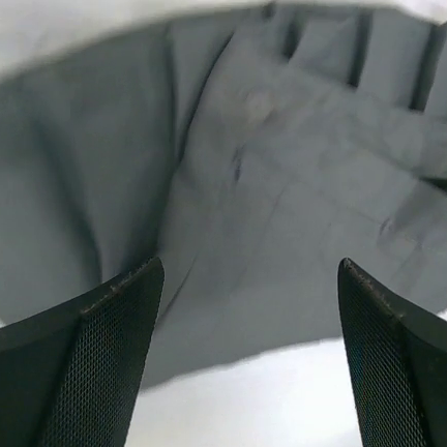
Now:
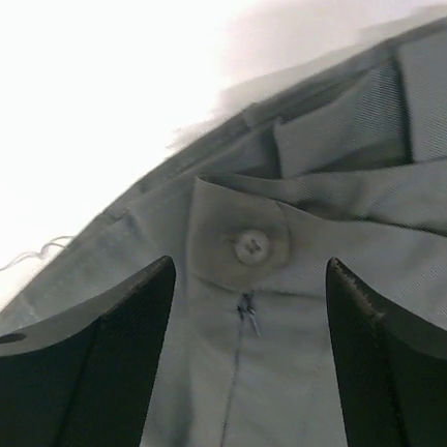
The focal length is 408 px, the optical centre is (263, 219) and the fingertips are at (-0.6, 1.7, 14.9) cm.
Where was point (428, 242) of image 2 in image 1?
[356, 149]
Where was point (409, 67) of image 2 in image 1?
[372, 27]
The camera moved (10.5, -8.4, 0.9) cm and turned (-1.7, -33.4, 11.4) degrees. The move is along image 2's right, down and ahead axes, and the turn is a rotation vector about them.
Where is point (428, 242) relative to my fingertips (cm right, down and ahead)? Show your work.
In image 1: (356, 149)
Lens distortion: small
With the camera's turn undone = (356, 149) rotated by (1.7, 33.4, -11.4) degrees = (661, 52)
Shift in x = 661 - 428 = 233 px
Pixels from centre = 661 - 263 = 398 px
Depth = (focal length * move right - pixels from centre * move ahead) / shift = (408 * 10.5 - 398 * 0.9) / 233 = (4284 - 358.2) / 233 = 3925.8 / 233 = 16.8 cm
Right of the camera = (x - centre x) * depth / focal length = (428 - 263) * 16.8 / 408 = 6.8 cm
Down from the camera = (y - centre y) * depth / focal length = (242 - 219) * 16.8 / 408 = 0.9 cm
From the fingertips = (right, down, depth) - fingertips = (6.8, 0.9, 16.8) - (-0.6, 1.7, 14.9) = (7.4, -0.8, 1.9) cm
Would closing now pinch that exact spot? no
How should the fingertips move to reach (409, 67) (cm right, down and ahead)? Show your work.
In image 1: (372, 27)
Lens distortion: small
With the camera's turn undone = (372, 27) rotated by (1.7, 33.4, -11.4) degrees = (653, -126)
Shift in x = 653 - 409 = 244 px
Pixels from centre = 653 - 263 = 390 px
Depth = (focal length * move right - pixels from centre * move ahead) / shift = (408 * 10.5 - 390 * 0.9) / 244 = (4284 - 351) / 244 = 3933 / 244 = 16.1 cm
Right of the camera = (x - centre x) * depth / focal length = (409 - 263) * 16.1 / 408 = 5.8 cm
Down from the camera = (y - centre y) * depth / focal length = (67 - 219) * 16.1 / 408 = -6.0 cm
From the fingertips = (right, down, depth) - fingertips = (5.8, -6.0, 16.1) - (-0.6, 1.7, 14.9) = (6.4, -7.7, 1.2) cm
Would closing now pinch that exact spot? no
